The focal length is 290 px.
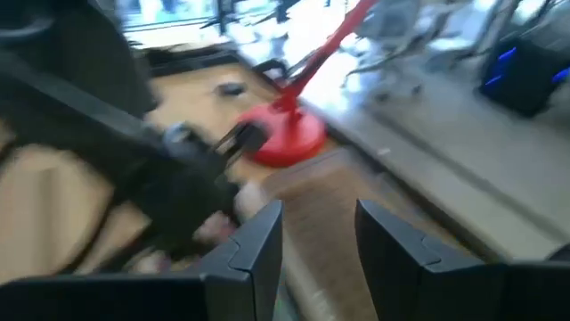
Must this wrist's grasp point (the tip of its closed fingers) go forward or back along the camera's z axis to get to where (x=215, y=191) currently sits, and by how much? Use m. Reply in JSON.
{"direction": "forward", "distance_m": 0.084}

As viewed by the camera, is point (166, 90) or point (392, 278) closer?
point (392, 278)

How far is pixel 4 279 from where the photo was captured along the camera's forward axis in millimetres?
285

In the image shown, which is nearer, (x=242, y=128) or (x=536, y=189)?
(x=242, y=128)

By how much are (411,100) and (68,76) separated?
2792mm

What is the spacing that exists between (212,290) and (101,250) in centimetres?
34.7

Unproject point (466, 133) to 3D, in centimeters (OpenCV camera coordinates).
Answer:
(137.7, -23.2, 224.0)

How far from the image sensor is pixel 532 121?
7.966 feet

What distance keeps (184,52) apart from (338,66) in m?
2.60

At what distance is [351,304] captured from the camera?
28.4 centimetres

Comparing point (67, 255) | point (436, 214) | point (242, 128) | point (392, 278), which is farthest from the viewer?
point (436, 214)

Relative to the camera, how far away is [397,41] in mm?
2279

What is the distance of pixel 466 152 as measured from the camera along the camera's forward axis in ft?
6.71

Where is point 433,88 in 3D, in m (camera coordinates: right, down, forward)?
(1.399, -0.723, 2.801)

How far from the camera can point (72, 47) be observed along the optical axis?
5.09 inches

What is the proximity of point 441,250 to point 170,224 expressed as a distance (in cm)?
16.7

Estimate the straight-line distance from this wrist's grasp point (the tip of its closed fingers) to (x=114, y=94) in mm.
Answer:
122

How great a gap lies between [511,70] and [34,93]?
3063mm

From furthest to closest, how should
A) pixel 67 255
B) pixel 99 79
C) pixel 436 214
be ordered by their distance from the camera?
pixel 436 214 → pixel 67 255 → pixel 99 79

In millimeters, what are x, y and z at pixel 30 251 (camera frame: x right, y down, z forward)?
(-278, 95, 308)

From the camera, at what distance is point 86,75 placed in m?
0.14

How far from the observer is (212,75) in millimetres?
659

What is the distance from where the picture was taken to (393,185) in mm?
408

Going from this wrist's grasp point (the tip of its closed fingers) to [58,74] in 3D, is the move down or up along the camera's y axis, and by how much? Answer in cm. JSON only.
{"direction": "up", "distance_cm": 5.8}

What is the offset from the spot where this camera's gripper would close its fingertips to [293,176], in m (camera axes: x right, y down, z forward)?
(-0.005, 0.001, 0.307)

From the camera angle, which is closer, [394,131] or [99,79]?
[99,79]

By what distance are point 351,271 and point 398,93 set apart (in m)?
2.68
